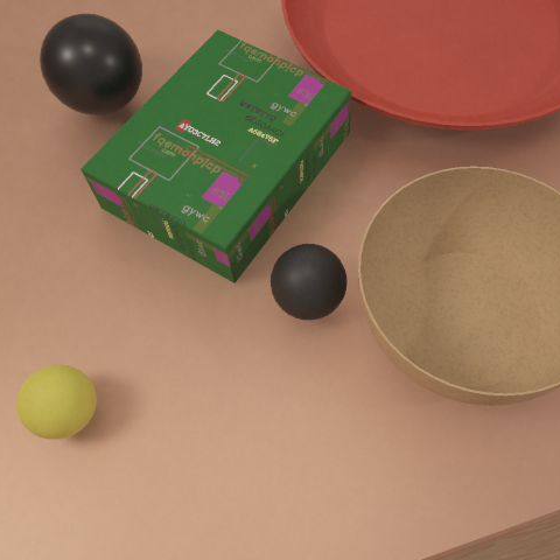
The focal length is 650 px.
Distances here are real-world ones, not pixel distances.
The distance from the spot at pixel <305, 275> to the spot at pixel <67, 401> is 5.5 inches.
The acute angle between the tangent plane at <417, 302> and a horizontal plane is 0 degrees.
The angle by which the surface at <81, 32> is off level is 10 degrees.
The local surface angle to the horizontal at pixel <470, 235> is 53 degrees.
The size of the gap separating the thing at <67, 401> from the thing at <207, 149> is 3.8 inches.
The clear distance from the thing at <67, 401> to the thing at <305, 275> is 4.4 inches.
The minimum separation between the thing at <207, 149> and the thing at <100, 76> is 1.1 inches.
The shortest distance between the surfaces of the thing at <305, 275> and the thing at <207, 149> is 0.9 inches.
